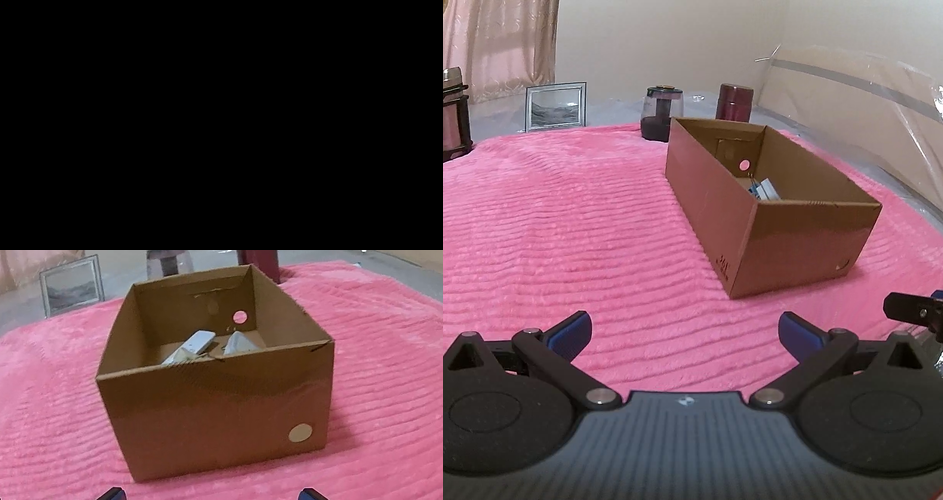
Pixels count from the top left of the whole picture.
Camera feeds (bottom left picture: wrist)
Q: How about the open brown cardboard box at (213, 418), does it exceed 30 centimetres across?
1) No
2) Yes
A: 1
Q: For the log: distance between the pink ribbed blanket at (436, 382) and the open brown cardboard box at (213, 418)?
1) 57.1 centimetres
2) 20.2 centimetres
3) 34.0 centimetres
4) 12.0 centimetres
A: 3
